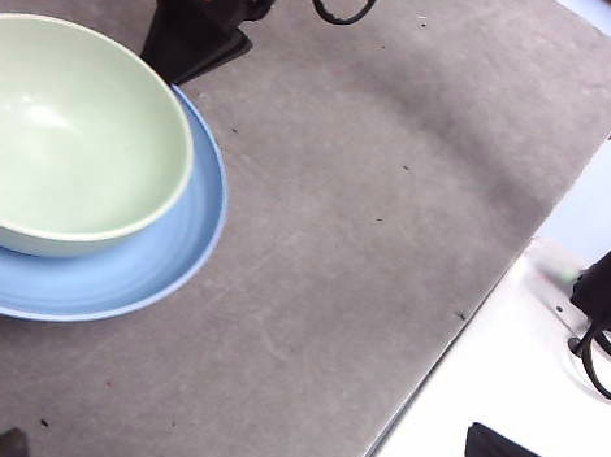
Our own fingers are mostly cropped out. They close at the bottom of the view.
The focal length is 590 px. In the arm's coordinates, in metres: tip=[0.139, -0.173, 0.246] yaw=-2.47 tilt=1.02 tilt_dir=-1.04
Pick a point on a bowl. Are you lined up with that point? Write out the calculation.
Bowl: pixel (38, 118)
Where the gripper would land, going straight down: below the image
Error right in the image ≈ -0.107 m
Error up in the image ≈ 0.278 m
Image right, in the arm's axes = (cos(yaw), sin(yaw)) = (cos(-2.47), sin(-2.47)) = (-0.783, -0.622)
Image up, in the arm's axes = (-sin(yaw), cos(yaw)) = (0.622, -0.783)
Move = error right · image right + error up · image up = -0.107 · (-0.783, -0.622) + 0.278 · (0.622, -0.783) = (0.257, -0.151) m
Target = tip + move = (0.139, -0.173) + (0.257, -0.151) = (0.396, -0.324) m
Distance to move = √(0.257² + (-0.151)²) = 0.298 m
Lined up (within 0.02 m)? 0.298 ≥ 0.02, so no
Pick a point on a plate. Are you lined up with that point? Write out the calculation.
Plate: pixel (82, 281)
Where the gripper would land, going straight down: below the image
Error right in the image ≈ -0.064 m
Error up in the image ≈ 0.180 m
Image right, in the arm's axes = (cos(yaw), sin(yaw)) = (cos(-2.47), sin(-2.47)) = (-0.783, -0.622)
Image up, in the arm's axes = (-sin(yaw), cos(yaw)) = (0.622, -0.783)
Move = error right · image right + error up · image up = -0.064 · (-0.783, -0.622) + 0.180 · (0.622, -0.783) = (0.162, -0.101) m
Target = tip + move = (0.139, -0.173) + (0.162, -0.101) = (0.301, -0.274) m
Distance to move = √(0.162² + (-0.101)²) = 0.191 m
Lined up (within 0.02 m)? 0.191 ≥ 0.02, so no
